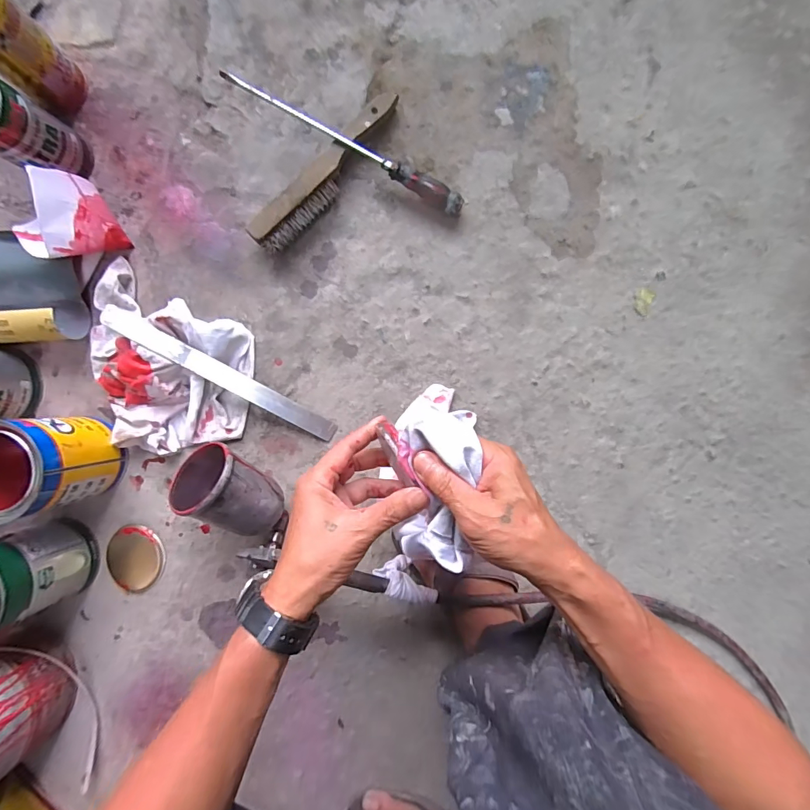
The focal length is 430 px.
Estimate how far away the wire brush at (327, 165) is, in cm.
53.0
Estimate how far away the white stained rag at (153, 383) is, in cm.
52.5
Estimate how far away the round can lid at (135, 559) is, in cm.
54.7
